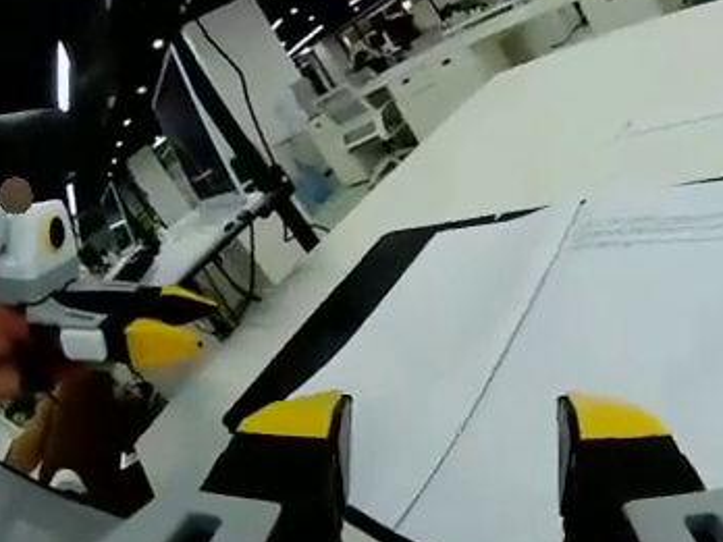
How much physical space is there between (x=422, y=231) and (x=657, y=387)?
36.9 cm

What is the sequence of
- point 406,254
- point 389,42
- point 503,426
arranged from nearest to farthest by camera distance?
point 503,426
point 406,254
point 389,42

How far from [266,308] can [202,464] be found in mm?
276

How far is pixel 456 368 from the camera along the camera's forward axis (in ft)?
0.953

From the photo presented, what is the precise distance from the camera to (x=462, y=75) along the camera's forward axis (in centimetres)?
244.4

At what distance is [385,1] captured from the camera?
16.039ft

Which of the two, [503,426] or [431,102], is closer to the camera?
[503,426]

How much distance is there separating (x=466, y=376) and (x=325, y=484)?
0.711 feet

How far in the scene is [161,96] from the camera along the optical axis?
2.201ft

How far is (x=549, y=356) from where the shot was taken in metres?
0.243

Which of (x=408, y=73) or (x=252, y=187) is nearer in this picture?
(x=252, y=187)

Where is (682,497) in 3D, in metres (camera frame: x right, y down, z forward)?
(0.052, 0.042, 0.054)

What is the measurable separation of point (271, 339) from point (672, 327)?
1.446ft

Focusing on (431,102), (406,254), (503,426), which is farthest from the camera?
(431,102)

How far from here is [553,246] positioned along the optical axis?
0.326 m

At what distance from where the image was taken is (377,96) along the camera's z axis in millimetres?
3283

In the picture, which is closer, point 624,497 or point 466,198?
point 624,497

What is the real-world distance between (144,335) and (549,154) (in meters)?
0.466

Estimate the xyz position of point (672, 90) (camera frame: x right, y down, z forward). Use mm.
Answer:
(380, -219, 411)

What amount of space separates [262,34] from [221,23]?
0.512 m

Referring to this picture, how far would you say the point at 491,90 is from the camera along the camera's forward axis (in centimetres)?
95.8

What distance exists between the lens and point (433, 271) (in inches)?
16.78

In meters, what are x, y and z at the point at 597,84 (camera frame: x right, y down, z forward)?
(0.368, -0.294, 0.578)
